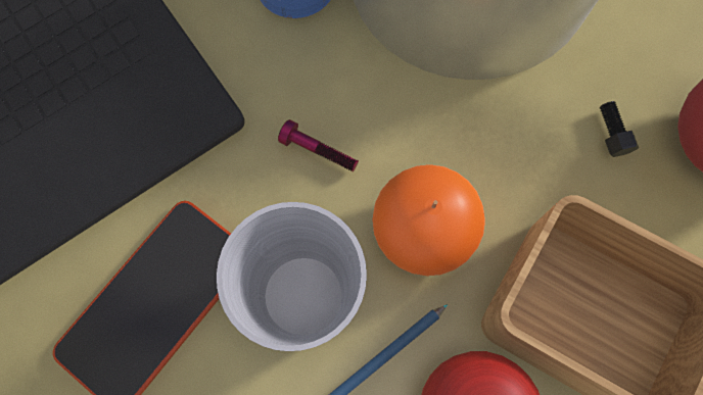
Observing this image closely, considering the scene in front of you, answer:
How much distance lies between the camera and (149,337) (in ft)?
1.46

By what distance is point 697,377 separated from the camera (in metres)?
0.39

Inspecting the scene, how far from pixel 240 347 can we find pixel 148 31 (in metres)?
0.25

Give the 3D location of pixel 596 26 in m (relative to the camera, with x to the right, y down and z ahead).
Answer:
(0.188, -0.132, 0.519)

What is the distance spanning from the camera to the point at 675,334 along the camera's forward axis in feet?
1.48

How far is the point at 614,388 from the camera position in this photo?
38.3 centimetres

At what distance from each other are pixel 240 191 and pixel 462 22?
19.5 cm

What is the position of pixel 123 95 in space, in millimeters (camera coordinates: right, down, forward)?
(-173, -77, 492)

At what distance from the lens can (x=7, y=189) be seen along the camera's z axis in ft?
1.55

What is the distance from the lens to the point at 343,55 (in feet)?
1.69

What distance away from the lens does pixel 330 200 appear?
1.578 feet

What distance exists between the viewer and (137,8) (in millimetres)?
513

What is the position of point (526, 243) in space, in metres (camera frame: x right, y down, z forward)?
(0.116, 0.031, 0.446)

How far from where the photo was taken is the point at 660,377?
0.44 m
